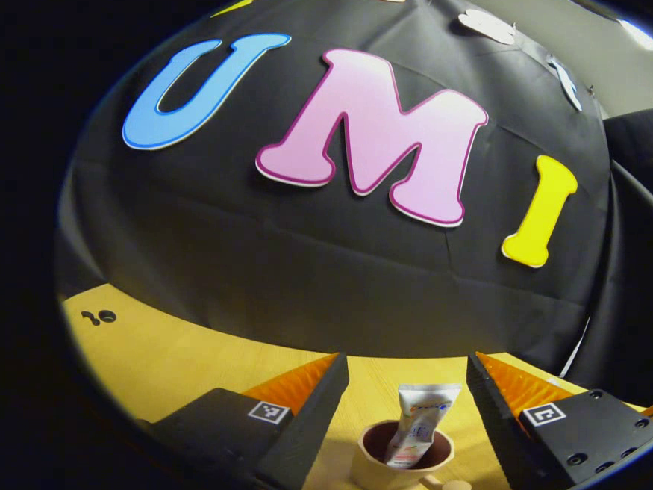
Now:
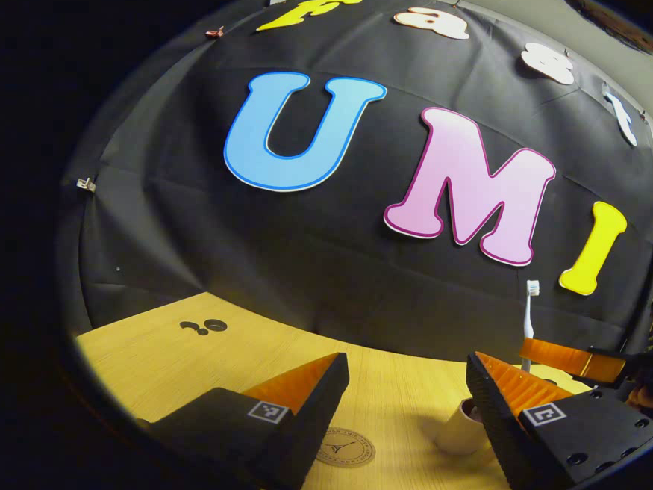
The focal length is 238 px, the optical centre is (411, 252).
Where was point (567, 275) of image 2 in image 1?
[511, 241]
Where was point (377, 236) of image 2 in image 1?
[252, 189]
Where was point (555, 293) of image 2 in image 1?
[498, 264]
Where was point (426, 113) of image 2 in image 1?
[329, 53]
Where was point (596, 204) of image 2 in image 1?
[540, 158]
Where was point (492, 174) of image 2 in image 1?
[404, 111]
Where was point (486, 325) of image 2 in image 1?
[412, 307]
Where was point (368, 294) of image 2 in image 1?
[249, 271]
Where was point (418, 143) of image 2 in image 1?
[313, 81]
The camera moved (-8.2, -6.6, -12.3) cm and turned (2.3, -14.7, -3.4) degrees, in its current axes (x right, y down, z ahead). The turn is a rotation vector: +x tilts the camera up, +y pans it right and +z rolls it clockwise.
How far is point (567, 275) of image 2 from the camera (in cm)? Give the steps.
Match in image 1: (511, 241)
Lens distortion: too large to triangulate
Estimated depth ≈ 55.2 cm
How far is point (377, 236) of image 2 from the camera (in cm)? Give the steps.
Match in image 1: (252, 189)
Lens distortion: too large to triangulate
Estimated depth ≈ 46.9 cm
